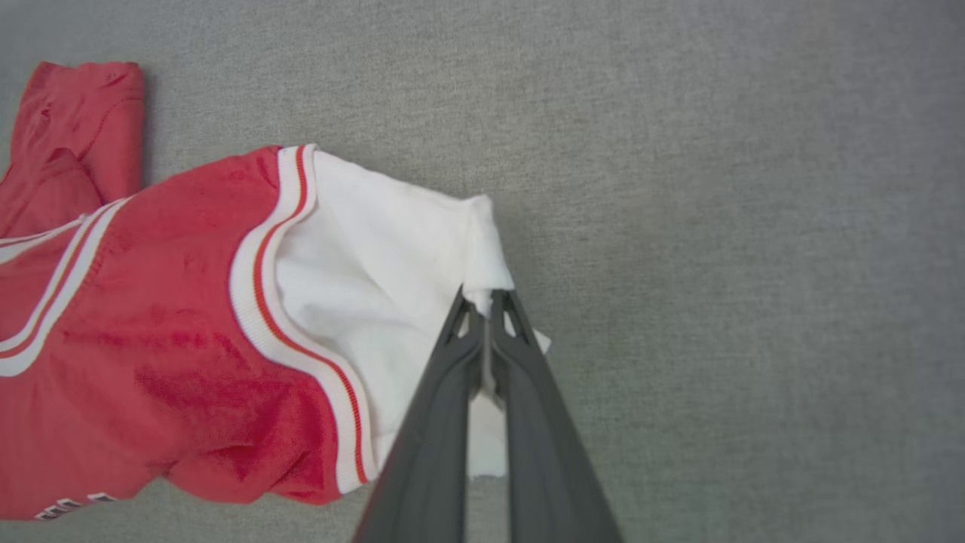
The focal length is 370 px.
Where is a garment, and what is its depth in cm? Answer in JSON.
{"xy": [226, 306], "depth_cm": 12.8}
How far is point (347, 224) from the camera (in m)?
0.143
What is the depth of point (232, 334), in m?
0.128
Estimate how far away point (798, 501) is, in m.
0.120
